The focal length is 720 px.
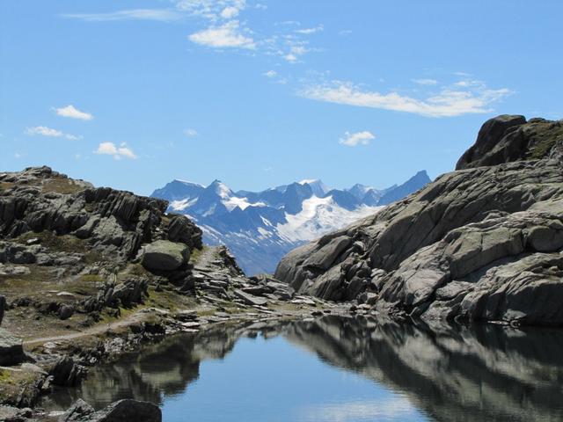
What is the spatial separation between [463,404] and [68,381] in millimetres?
37777

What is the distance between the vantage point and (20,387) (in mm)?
58531

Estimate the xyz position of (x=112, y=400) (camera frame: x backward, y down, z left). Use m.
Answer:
(-64.50, 17.07, 15.25)

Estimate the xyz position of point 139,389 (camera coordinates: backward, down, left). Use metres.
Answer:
(-71.88, 17.88, 14.26)

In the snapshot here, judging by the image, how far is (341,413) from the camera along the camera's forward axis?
65312 mm

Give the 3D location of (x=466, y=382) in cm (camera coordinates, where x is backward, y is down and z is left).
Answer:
(-7944, 1907, -2054)

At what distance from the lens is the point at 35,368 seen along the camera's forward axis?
65.8 metres

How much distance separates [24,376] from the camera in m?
61.6

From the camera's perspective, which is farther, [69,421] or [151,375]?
[151,375]

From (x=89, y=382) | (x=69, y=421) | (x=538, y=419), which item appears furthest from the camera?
(x=89, y=382)

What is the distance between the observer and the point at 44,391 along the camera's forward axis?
63.6 meters

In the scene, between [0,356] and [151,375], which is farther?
[151,375]

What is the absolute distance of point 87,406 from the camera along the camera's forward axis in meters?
52.3

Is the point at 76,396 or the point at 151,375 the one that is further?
the point at 151,375

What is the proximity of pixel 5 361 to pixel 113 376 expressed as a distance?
14.2 m

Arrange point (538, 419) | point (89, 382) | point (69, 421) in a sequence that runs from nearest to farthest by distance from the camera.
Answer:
point (69, 421) → point (538, 419) → point (89, 382)

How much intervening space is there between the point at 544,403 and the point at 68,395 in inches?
1738

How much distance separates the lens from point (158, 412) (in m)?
53.5

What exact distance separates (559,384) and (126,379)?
151 feet

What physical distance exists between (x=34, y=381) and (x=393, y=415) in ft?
104

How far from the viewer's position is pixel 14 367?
64.9m

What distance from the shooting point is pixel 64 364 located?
68.8 meters

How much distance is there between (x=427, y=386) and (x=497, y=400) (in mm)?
9270
